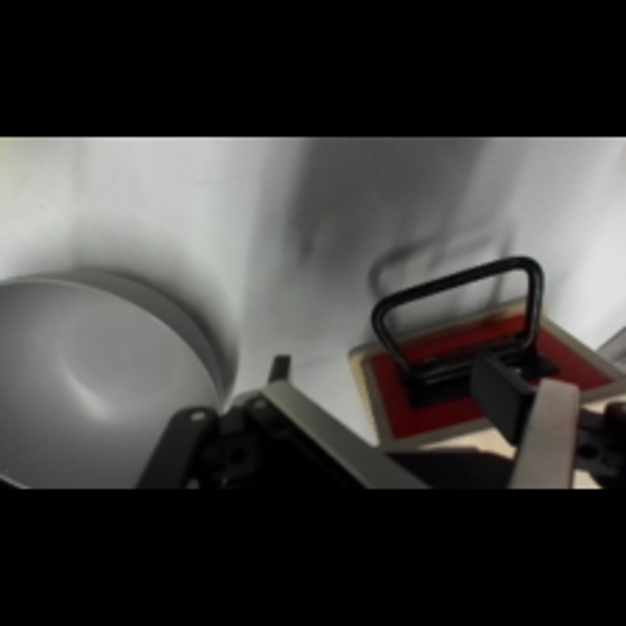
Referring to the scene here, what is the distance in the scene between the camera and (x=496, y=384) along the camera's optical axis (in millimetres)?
126

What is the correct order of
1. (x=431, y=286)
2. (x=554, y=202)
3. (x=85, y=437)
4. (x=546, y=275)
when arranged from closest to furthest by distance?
(x=431, y=286) < (x=554, y=202) < (x=546, y=275) < (x=85, y=437)

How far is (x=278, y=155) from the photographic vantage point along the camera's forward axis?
0.213 meters

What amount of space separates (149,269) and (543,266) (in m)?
0.287

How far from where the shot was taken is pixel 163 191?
8.64 inches

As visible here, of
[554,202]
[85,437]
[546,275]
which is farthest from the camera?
[85,437]

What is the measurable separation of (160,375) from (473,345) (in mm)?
243

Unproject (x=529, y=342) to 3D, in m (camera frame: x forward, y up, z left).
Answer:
(0.210, -0.016, -0.134)

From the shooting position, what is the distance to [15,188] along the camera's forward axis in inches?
8.50

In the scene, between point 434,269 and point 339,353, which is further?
point 339,353

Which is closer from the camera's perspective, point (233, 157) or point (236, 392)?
point (233, 157)

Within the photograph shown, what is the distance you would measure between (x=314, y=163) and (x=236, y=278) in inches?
3.73

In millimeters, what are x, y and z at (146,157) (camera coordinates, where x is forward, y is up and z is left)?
(211, 100, 104)

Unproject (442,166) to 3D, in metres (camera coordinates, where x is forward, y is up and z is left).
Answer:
(0.219, 0.098, -0.083)

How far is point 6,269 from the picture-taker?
23.8 centimetres

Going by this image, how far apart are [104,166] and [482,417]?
0.883 ft

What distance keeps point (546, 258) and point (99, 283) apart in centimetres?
29.8

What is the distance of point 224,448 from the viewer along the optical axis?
0.101 metres

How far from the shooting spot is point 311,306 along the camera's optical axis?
0.257m

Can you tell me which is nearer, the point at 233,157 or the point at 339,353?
the point at 233,157

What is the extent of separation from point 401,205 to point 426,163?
1.15 inches

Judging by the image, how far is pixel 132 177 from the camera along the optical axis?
0.215m

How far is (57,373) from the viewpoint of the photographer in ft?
0.878
